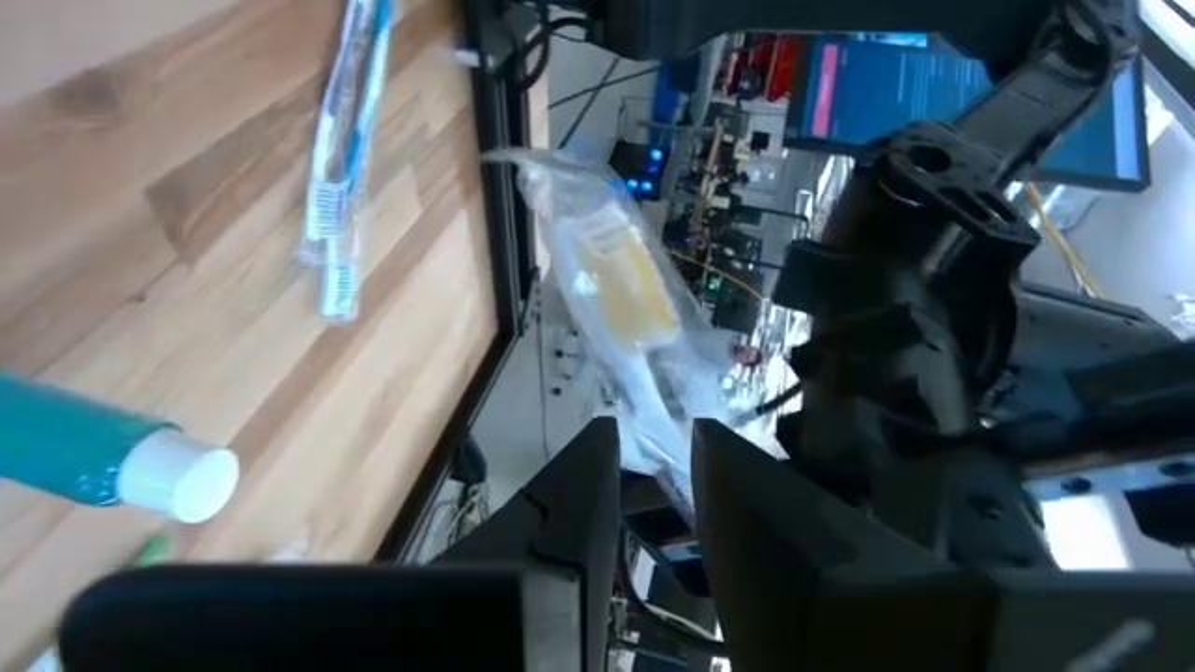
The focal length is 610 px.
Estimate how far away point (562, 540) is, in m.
0.063
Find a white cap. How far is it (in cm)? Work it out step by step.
Position in the image: (176, 478)
Edge pixels: (166, 512), (190, 439)
Size in pixels = √((190 - 166)² + (512 - 439)²) = 77 px
Real size ≈ 2.0 cm
Distance from the camera = focal length × real size / size in pixels = 610 × 2.0 / 77 = 15.8 cm
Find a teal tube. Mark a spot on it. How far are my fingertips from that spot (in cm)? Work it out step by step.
Where the fingertips would meet: at (656, 441), depth ≈ 10.9 cm
Teal tube: at (68, 437), depth ≈ 17.2 cm
Ahead = object depth - fingertip depth = 17.2 - 10.9 = 6.3 cm
Right of the fingertips ≈ -16.2 cm
Down from the fingertips ≈ 1.0 cm
Distance = √(ahead² + right² + down²) = √(6.3² + (-16.2)² + 1.0²) = 17.4 cm
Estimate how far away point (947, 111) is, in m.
0.770
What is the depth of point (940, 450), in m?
0.171
